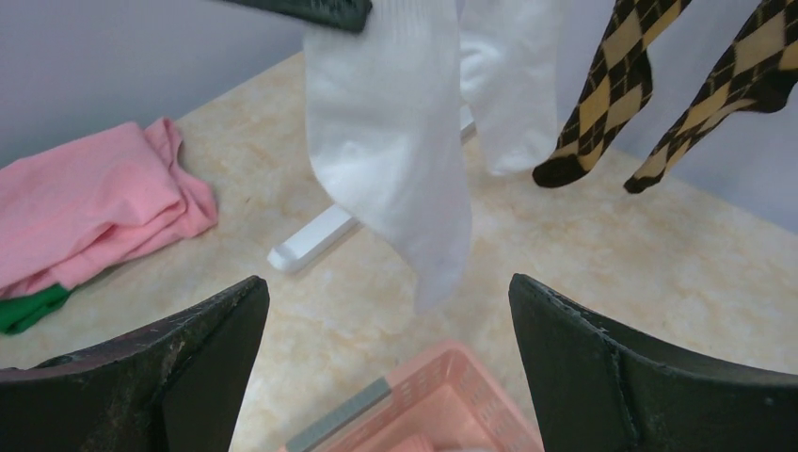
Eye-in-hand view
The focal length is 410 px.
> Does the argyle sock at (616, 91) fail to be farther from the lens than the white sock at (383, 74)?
No
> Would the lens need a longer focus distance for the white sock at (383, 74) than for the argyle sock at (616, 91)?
No
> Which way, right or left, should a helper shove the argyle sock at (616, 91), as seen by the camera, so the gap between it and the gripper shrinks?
Left
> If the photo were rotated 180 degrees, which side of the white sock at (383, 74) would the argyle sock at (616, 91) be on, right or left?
Left
